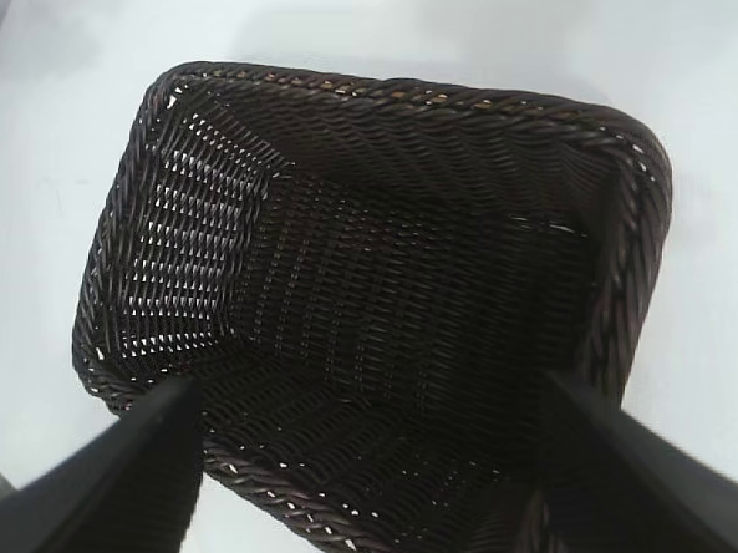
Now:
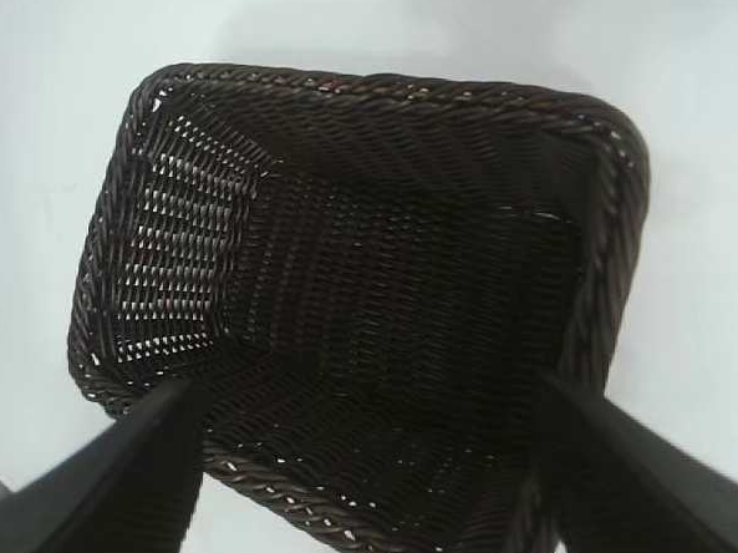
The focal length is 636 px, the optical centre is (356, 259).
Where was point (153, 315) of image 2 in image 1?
[159, 312]
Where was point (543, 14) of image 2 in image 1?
[564, 24]
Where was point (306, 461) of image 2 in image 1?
[309, 466]
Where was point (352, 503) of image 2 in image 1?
[355, 512]
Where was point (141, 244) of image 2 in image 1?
[150, 240]
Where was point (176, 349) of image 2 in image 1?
[180, 347]
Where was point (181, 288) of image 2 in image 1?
[188, 286]
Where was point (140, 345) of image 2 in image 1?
[145, 342]
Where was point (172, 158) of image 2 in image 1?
[185, 156]
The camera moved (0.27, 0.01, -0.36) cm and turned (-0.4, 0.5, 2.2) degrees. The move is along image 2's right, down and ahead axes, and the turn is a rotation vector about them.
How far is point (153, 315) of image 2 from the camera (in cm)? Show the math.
Match in image 1: (159, 312)
Lens distortion: small
With the camera's turn undone = (159, 312) rotated by (0.4, -0.5, -2.2) degrees = (155, 315)
Disparity in x = 155 - 153 = 2 px, too small to triangulate
Depth ≈ 39.6 cm
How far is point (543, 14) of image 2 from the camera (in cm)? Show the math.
Match in image 1: (564, 24)
Lens distortion: small
With the camera's turn undone = (564, 24) rotated by (0.4, -0.5, -2.2) degrees = (549, 12)
Disparity in x = 549 - 543 = 6 px, too small to triangulate
Depth ≈ 36.8 cm
